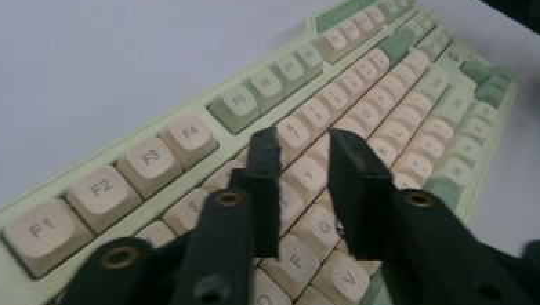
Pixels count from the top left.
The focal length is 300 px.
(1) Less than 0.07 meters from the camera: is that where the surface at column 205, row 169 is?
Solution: no
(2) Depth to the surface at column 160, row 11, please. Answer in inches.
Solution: The surface at column 160, row 11 is at a depth of 8.5 inches.
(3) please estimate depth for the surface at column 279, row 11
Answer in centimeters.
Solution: The surface at column 279, row 11 is at a depth of 25.5 centimeters.
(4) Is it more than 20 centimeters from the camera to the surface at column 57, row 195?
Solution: no
